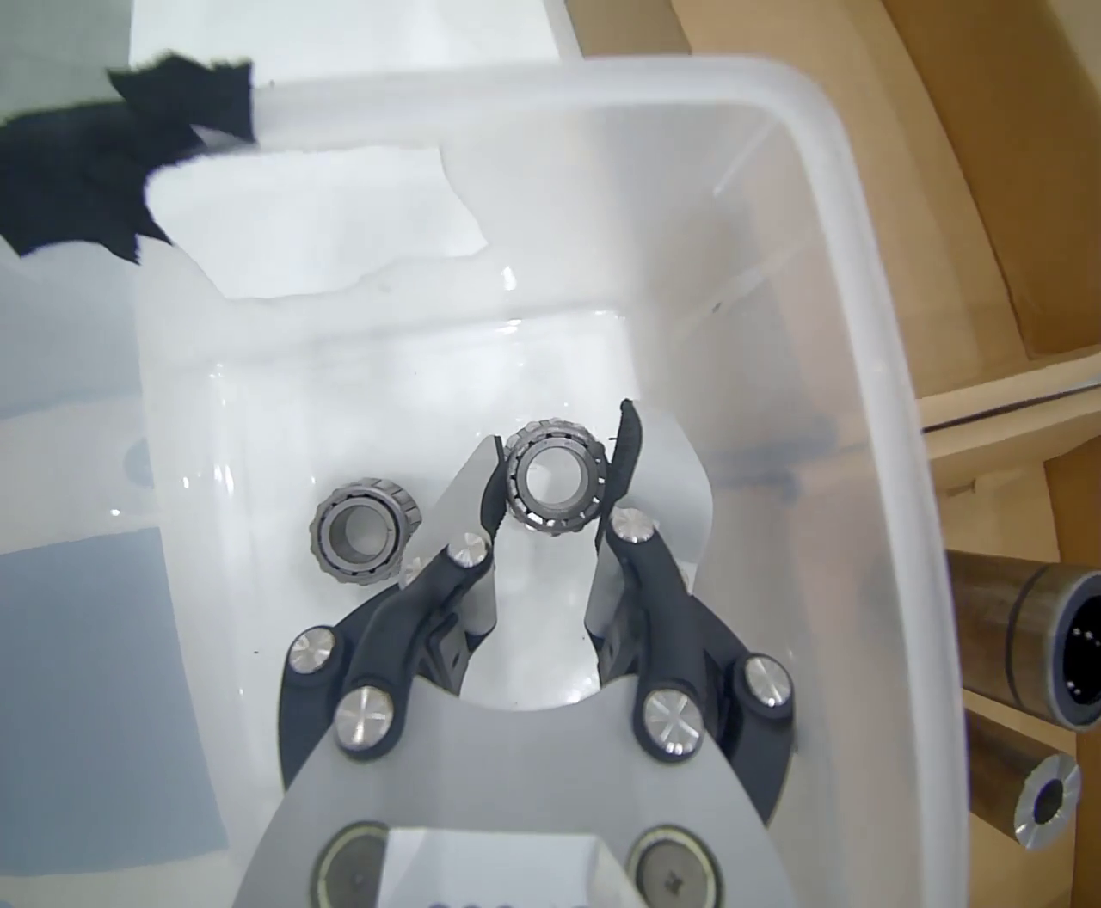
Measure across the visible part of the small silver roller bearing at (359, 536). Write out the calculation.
Real span ≈ 3.7 cm
Edge pixels: (339, 580), (385, 480)
Span in the image = √((385 − 339)² + (580 − 480)²) = 110 px
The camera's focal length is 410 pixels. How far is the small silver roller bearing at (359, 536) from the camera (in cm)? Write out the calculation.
Depth = focal length × real span / span in the image = 410 × 3.7 / 110 = 13.8 cm
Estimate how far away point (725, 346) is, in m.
0.12
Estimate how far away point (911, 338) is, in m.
0.18
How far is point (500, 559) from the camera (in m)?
0.16
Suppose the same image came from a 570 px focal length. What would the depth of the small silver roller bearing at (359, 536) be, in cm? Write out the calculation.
Depth = focal length × real span / span in the image = 570 × 3.7 / 110 = 19.2 cm
